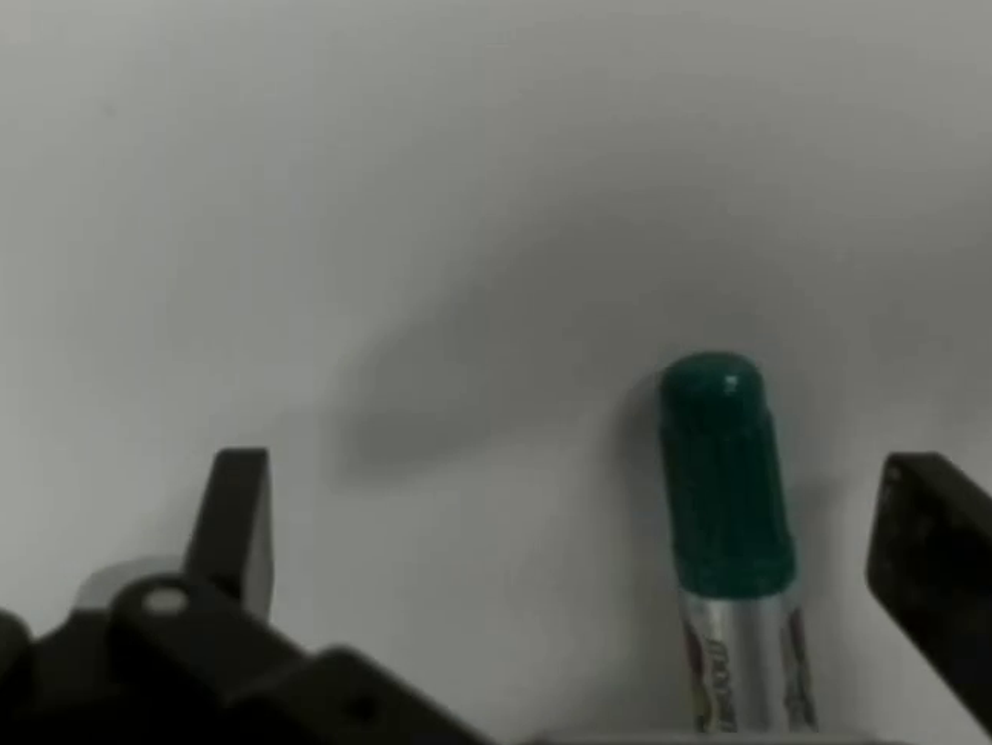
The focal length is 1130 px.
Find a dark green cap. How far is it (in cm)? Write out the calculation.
Position in the image: (720, 446)
Edges: (701, 353), (741, 599)
Apparent span = √((741 − 701)² + (599 − 353)²) = 249 px
Actual span ≈ 3.6 cm
Distance from the camera = focal length × actual span ÷ apparent span = 1130 × 3.6 ÷ 249 = 16.3 cm
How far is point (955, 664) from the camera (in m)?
0.139
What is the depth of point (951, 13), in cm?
15.5
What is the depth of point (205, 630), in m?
0.110
